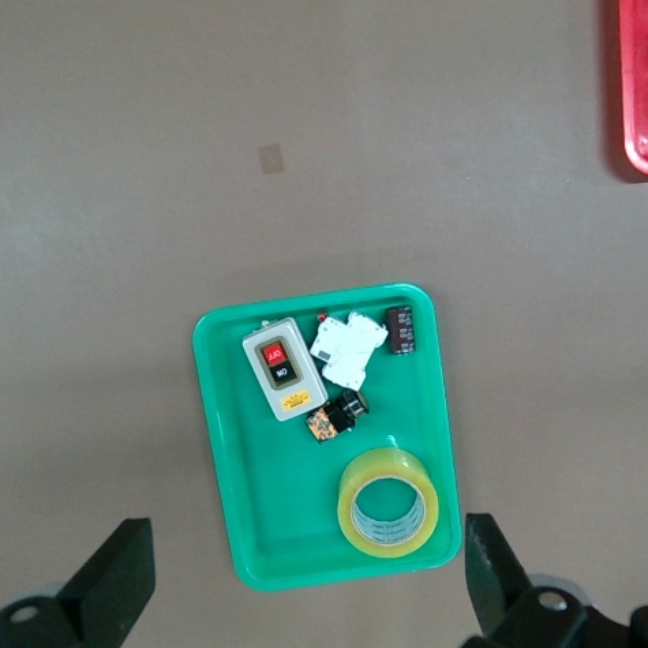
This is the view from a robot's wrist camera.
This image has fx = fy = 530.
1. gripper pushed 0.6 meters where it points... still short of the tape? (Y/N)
N
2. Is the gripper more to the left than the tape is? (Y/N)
Y
